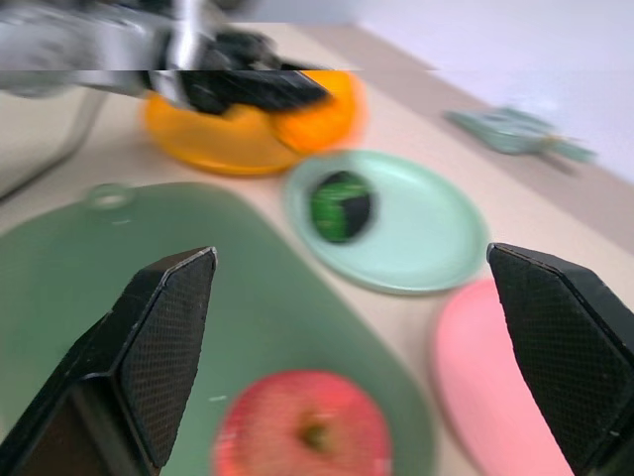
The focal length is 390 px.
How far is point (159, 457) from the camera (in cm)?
6.7
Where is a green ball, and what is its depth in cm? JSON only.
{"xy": [342, 200], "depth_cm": 32.0}
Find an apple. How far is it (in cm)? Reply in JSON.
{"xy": [300, 421], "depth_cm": 16.7}
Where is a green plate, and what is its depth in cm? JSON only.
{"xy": [423, 243], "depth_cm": 36.5}
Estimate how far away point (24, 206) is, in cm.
30.8
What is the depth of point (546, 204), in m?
0.482
